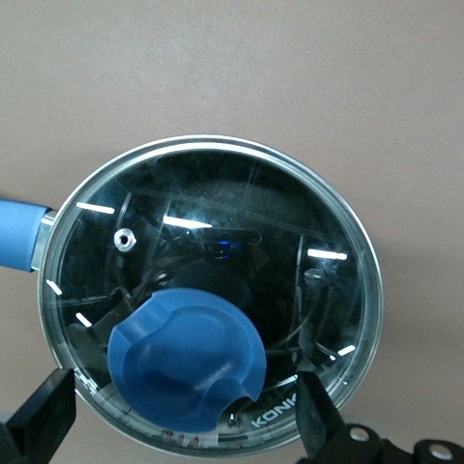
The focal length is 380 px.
Quick one: depth of the blue knob at (188, 357)?
about 0.144 meters
What gripper opening do I need for the blue knob at (188, 357)?
about 0.058 meters
